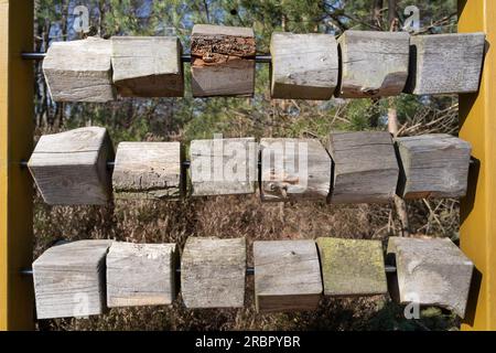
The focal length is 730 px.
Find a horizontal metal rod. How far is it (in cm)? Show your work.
Position in the image: (249, 271)
Edge pixels: (21, 271), (395, 268)
Apparent span = √((395 − 21)² + (271 − 268)²) = 374 px
True span ≈ 65.0 cm
Depth = focal length × true span ÷ apparent span = 730 × 65.0 ÷ 374 = 126.9 cm
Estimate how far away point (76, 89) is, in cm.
127.0
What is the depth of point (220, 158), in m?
1.26
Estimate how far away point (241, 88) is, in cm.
128.7
